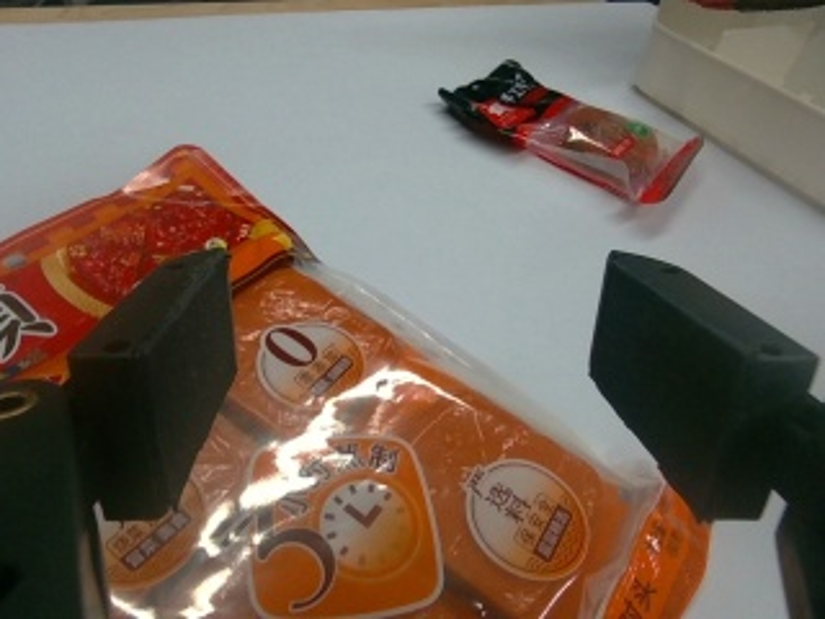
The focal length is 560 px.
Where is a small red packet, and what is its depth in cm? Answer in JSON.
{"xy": [612, 148], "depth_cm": 32.2}
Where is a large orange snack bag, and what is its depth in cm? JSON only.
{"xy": [382, 501], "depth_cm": 15.3}
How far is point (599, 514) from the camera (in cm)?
16.3
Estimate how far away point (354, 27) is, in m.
0.435
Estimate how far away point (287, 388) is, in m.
0.175
